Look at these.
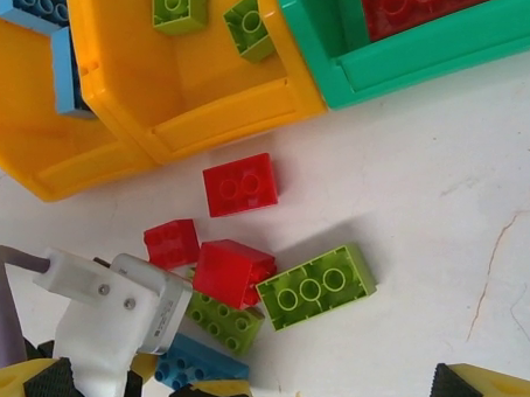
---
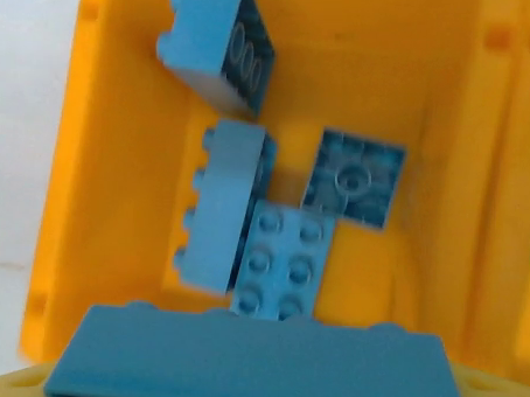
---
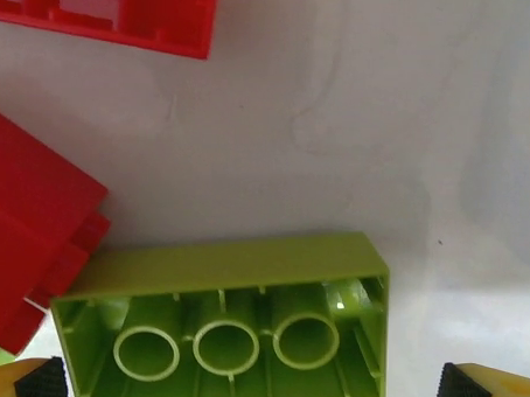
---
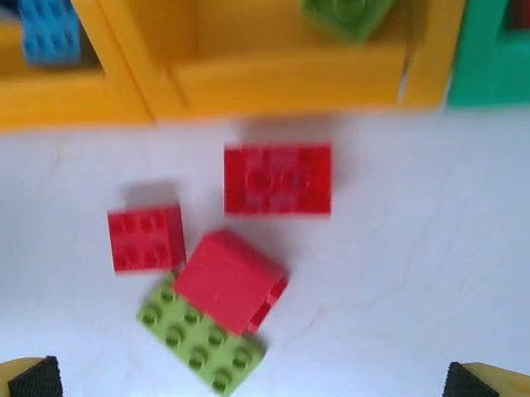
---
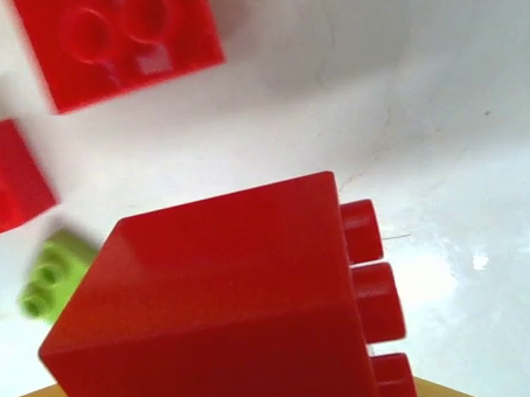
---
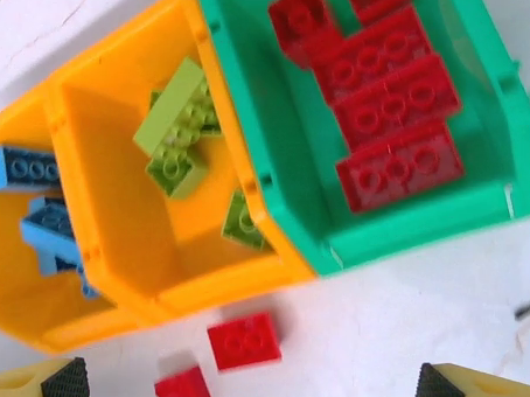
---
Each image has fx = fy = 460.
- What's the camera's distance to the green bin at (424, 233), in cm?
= 24.3
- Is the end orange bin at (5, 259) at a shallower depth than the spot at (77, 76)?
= No.
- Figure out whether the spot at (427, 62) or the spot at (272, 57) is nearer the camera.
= spot at (427, 62)
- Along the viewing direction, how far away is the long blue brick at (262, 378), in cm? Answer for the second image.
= 6.6
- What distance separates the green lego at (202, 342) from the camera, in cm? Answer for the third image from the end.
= 22.6
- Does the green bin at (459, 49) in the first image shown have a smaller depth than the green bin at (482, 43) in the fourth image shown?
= No.
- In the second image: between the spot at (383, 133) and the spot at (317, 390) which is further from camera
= spot at (383, 133)
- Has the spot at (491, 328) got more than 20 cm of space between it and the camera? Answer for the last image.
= Yes.
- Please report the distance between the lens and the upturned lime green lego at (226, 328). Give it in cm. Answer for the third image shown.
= 9.7
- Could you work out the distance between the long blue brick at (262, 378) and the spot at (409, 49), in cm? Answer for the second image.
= 15.1
